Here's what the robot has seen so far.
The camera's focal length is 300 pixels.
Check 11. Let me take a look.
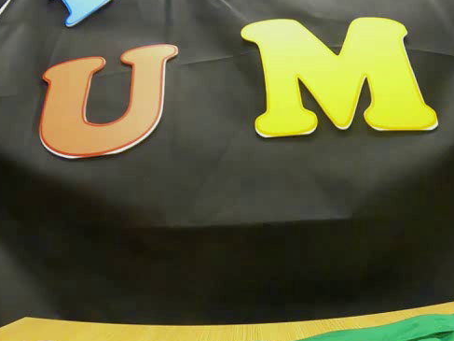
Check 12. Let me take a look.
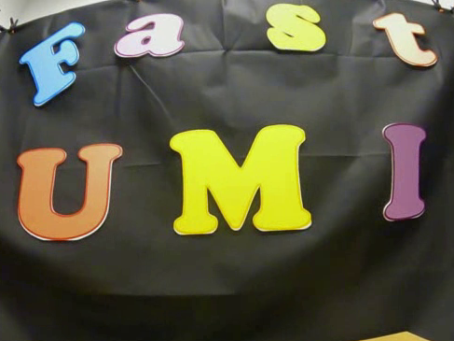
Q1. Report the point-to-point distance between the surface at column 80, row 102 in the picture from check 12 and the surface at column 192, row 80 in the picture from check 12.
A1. approximately 32.1 cm

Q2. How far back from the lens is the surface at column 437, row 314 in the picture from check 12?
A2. approximately 58.8 cm

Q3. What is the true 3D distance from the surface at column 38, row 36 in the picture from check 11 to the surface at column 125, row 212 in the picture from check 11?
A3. approximately 66.7 cm

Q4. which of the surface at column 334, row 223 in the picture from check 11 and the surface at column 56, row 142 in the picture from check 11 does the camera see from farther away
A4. the surface at column 56, row 142 in the picture from check 11

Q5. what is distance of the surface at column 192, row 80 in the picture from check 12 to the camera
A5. approximately 76.4 cm

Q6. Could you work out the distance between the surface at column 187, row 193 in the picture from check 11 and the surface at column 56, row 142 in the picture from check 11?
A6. approximately 33.2 cm

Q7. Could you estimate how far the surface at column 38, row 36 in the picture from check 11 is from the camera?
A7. approximately 66.3 cm

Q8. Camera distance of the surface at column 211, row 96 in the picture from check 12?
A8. approximately 75.6 cm

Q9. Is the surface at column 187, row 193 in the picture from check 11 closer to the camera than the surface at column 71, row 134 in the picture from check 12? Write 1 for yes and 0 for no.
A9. 1

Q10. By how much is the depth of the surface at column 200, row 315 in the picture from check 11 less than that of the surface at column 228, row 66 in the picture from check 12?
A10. 29.3 cm

